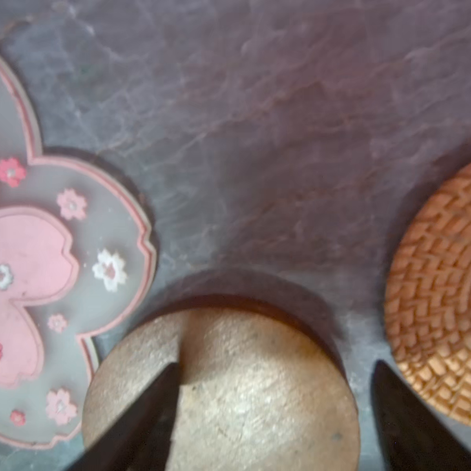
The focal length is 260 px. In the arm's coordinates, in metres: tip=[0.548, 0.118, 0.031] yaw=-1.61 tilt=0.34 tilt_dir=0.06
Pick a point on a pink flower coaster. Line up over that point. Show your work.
Pink flower coaster: pixel (29, 254)
Going straight down, the gripper lands at: (273, 380)
Offset right in the image ≈ -0.095 m
Offset up in the image ≈ 0.040 m
Image right, in the arm's axes = (cos(yaw), sin(yaw)) = (cos(-1.61), sin(-1.61)) = (-0.039, -0.999)
Image up, in the arm's axes = (-sin(yaw), cos(yaw)) = (0.999, -0.039)
Move = offset right × image right + offset up × image up = -0.095 × (-0.039, -0.999) + 0.040 × (0.999, -0.039) = (0.044, 0.093) m
Goal = tip + move = (0.548, 0.118) + (0.044, 0.093) = (0.592, 0.211) m
Length of the move = √(0.044² + 0.093²) = 0.103 m
Already lined up (within 0.02 m)? 0.103 ≥ 0.02, so no
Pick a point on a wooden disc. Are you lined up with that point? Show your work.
Wooden disc: pixel (267, 413)
Going straight down, the gripper lands at: (273, 380)
Offset right in the image ≈ -0.002 m
Offset up in the image ≈ -0.013 m
Image right, in the arm's axes = (cos(yaw), sin(yaw)) = (cos(-1.61), sin(-1.61)) = (-0.039, -0.999)
Image up, in the arm's axes = (-sin(yaw), cos(yaw)) = (0.999, -0.039)
Move = offset right × image right + offset up × image up = -0.002 × (-0.039, -0.999) + (-0.013) × (0.999, -0.039) = (-0.013, 0.003) m
Goal = tip + move = (0.548, 0.118) + (-0.013, 0.003) = (0.535, 0.121) m
Length of the move = √((-0.013)² + 0.003²) = 0.013 m
Lined up (within 0.02 m)? 0.013 < 0.02, so yes
